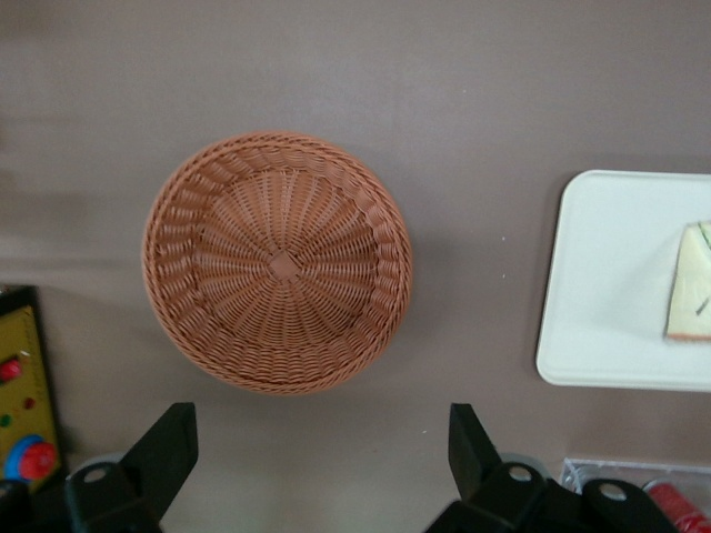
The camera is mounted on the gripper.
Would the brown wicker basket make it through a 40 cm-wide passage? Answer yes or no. Yes
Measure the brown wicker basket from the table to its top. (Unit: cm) ~5.7 cm
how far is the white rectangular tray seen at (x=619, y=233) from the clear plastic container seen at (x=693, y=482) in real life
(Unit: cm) ~37.3 cm
